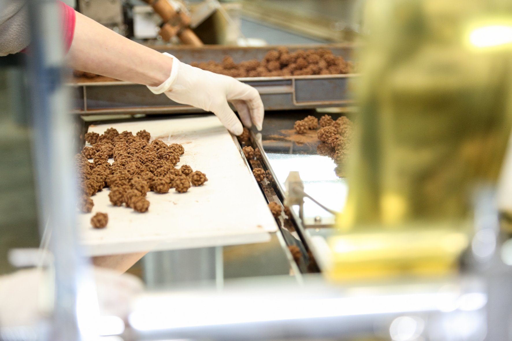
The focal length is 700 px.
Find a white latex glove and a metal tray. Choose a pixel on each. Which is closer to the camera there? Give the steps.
White latex glove: at (213, 94), depth ≈ 120.1 cm
Metal tray: at (267, 87), depth ≈ 135.6 cm
Comparison: 120.1 < 135.6
Answer: white latex glove
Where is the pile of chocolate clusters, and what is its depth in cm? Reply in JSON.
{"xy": [283, 64], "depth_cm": 147.4}
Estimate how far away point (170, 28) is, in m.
1.655
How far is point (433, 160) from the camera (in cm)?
67.2
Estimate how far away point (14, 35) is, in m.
1.003
